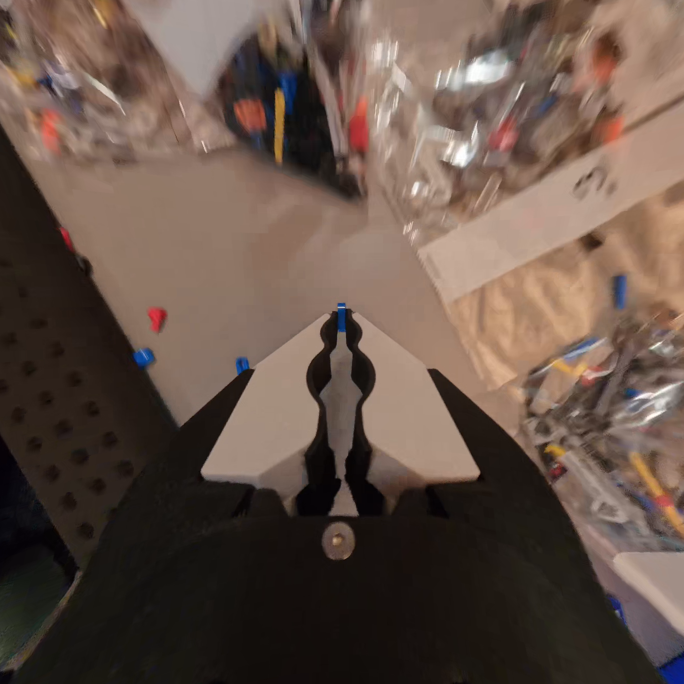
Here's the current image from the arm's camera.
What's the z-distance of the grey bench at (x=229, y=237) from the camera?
Approximately 7.8 in
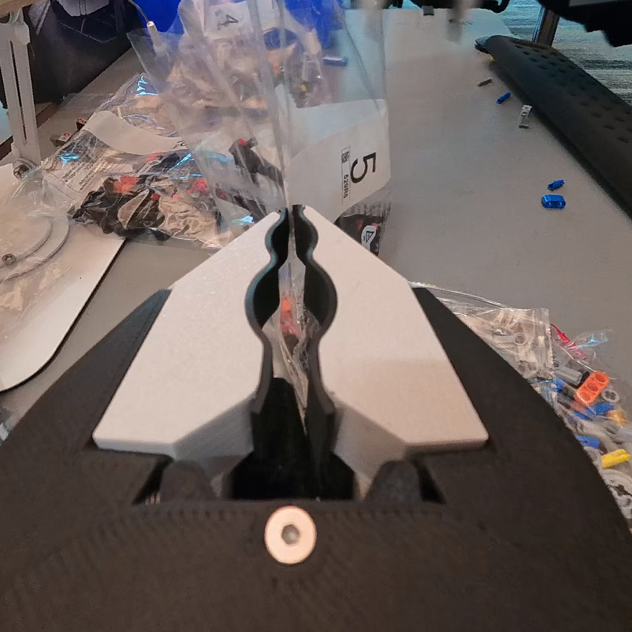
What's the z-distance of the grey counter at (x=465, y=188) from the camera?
Approximately 13.3 in
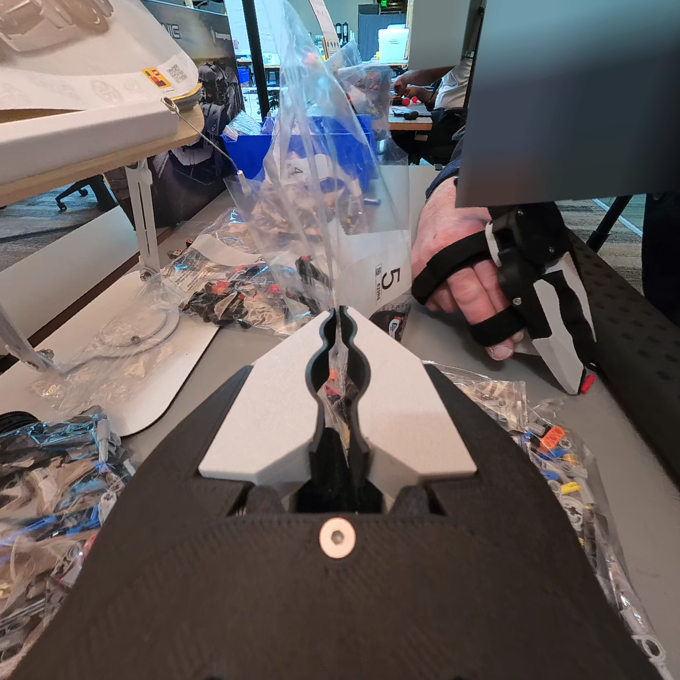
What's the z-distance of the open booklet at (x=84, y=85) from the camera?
Approximately 7.7 in
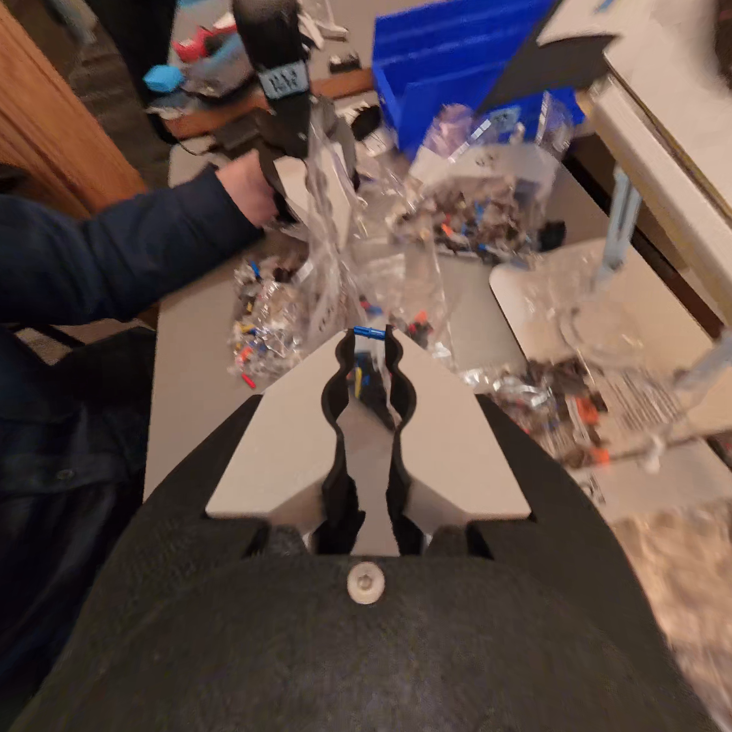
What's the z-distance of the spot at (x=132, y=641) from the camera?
Approximately 1.7 in
